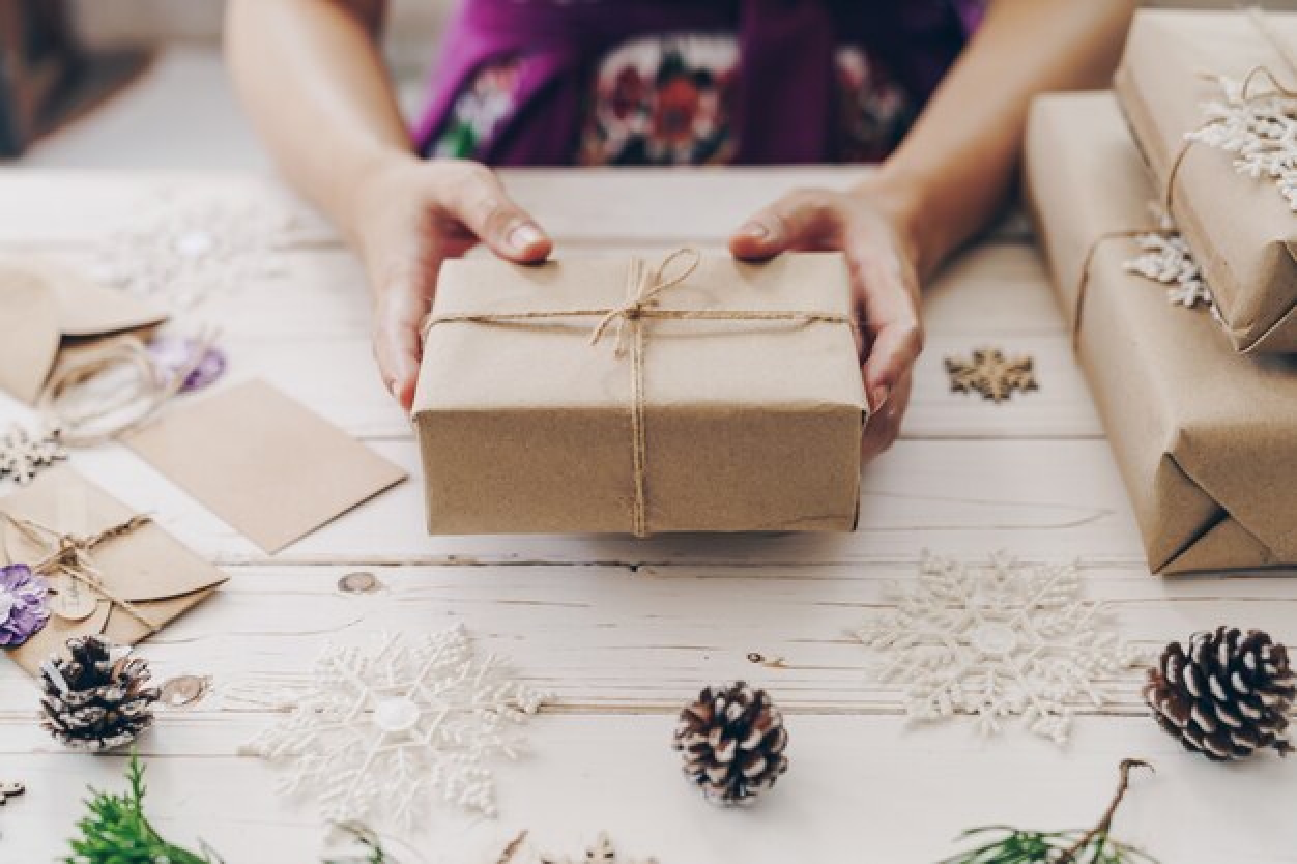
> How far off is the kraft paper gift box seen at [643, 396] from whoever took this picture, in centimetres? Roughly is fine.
89 cm.
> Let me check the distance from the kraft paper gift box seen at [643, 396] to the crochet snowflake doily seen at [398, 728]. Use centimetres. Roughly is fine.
18 cm.
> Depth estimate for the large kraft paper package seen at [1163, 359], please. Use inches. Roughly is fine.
37 in.
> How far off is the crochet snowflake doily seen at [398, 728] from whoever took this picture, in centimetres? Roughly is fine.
87 cm.
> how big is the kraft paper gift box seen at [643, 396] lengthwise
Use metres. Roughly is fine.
0.21 m.
